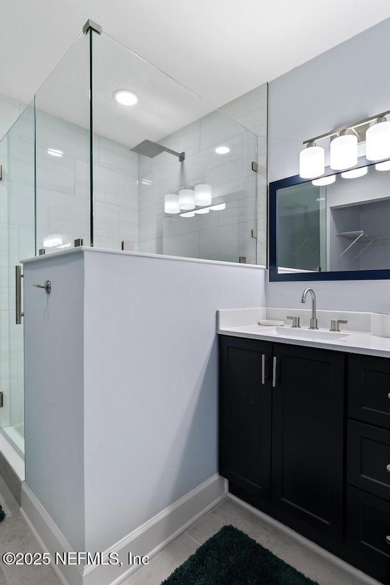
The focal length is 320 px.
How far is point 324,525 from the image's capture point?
1.25m

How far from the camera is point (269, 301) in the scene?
2045 mm

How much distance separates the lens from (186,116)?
1652 millimetres

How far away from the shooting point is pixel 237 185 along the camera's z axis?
196cm

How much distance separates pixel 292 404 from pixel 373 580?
25.9 inches

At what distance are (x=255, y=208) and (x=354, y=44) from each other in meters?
0.99

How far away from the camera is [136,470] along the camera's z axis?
49.9 inches

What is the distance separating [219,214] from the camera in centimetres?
183

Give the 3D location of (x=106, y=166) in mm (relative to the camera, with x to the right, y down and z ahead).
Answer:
(-366, -526, 1315)

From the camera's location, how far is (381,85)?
5.25ft

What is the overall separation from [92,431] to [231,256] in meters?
1.16

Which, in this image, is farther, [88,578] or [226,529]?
[226,529]

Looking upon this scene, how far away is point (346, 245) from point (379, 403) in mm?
887

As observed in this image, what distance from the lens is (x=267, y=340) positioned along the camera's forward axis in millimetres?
1444

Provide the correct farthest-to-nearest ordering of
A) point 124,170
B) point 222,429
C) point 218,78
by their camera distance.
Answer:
point 218,78
point 222,429
point 124,170

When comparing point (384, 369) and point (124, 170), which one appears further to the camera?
point (124, 170)

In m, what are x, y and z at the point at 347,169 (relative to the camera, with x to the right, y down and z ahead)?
(0.82, -0.66, 1.70)

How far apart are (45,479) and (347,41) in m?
2.65

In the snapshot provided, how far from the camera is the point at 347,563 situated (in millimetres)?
1235

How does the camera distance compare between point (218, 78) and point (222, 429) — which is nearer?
point (222, 429)

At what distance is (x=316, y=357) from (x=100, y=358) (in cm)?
85

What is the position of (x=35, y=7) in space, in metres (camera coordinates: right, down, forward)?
(-0.79, -1.41, 1.56)

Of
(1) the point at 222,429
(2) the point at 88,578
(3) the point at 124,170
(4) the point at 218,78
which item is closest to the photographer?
(2) the point at 88,578
